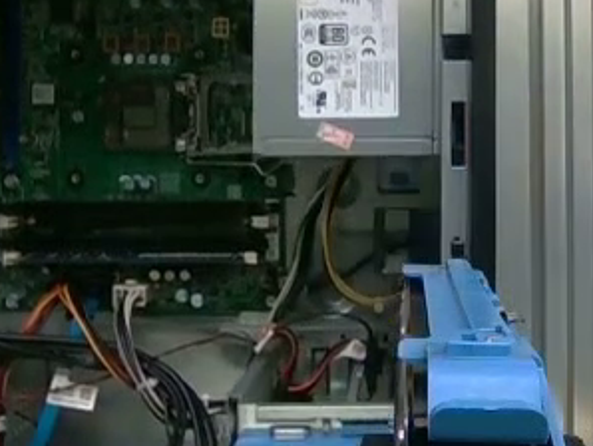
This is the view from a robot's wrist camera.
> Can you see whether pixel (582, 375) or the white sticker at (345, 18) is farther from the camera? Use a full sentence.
Comparing how far pixel (582, 375) and the white sticker at (345, 18) are from the camera, the farther is pixel (582, 375).
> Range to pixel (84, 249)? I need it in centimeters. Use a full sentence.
Relative to the camera, pixel (84, 249) sits at a depth of 48.8 cm.
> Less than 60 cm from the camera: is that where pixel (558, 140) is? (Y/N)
Y
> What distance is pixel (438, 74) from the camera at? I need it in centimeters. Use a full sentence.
From the viewpoint of this photo, pixel (438, 74) is 32.2 cm away.
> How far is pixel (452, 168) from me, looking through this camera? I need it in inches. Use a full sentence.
The z-distance from the camera to pixel (452, 168) is 12.6 in.
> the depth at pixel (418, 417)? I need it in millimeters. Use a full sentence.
Along the camera's viewing axis, pixel (418, 417) is 126 mm out.
